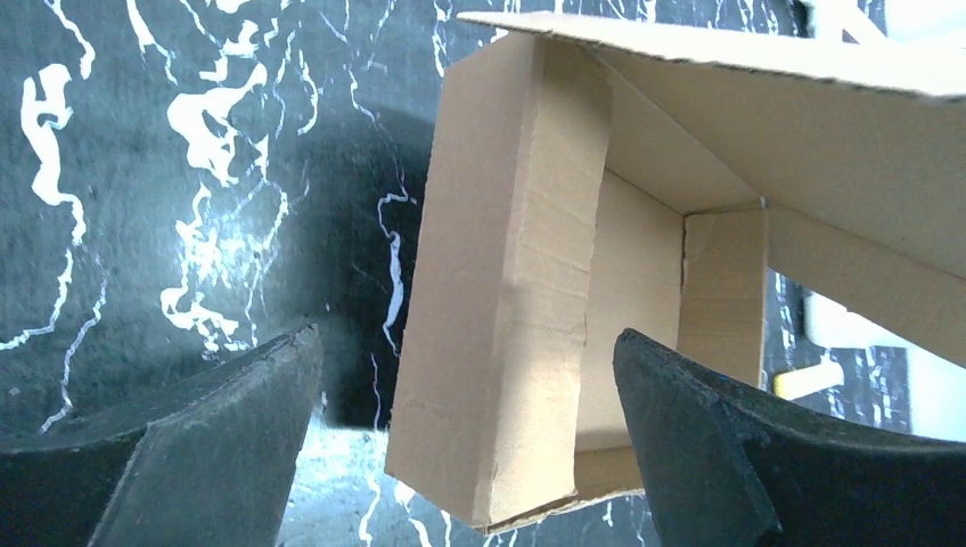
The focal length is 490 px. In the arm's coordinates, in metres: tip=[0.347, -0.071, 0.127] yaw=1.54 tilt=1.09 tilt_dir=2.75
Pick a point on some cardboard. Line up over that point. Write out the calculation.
Cardboard: pixel (665, 158)
Spot straight below the gripper: (341, 332)
Offset right in the image ≈ 0.151 m
Offset up in the image ≈ 0.096 m
Image right, in the arm's axes = (cos(yaw), sin(yaw)) = (cos(1.54), sin(1.54)) = (0.031, 1.000)
Image up, in the arm's axes = (-sin(yaw), cos(yaw)) = (-1.000, 0.031)
Move = offset right · image right + offset up · image up = 0.151 · (0.031, 1.000) + 0.096 · (-1.000, 0.031) = (-0.091, 0.154) m
Goal = tip + move = (0.347, -0.071) + (-0.091, 0.154) = (0.256, 0.083) m
Length of the move = √((-0.091)² + 0.154²) = 0.179 m
Lined up to begin with (within 0.02 m)? 0.179 ≥ 0.02, so no
